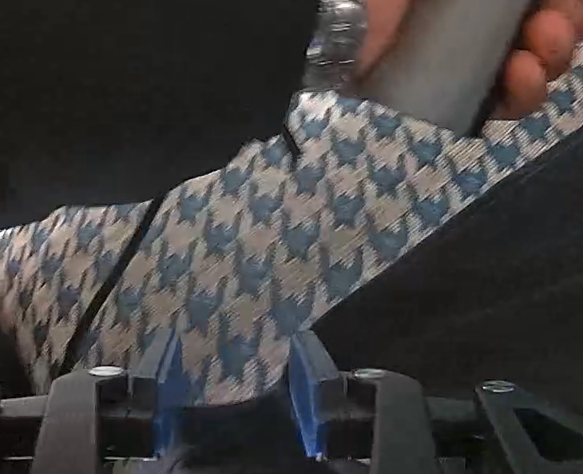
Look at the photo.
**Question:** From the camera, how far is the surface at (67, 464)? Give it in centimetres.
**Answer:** 6.6 centimetres

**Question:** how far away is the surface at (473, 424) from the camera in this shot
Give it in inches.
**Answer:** 3.3 inches

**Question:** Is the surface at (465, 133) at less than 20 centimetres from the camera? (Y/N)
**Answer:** Y

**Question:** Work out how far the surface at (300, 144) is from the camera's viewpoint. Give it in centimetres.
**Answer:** 24.6 centimetres

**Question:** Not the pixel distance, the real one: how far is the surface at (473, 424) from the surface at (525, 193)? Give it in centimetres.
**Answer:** 13.4 centimetres

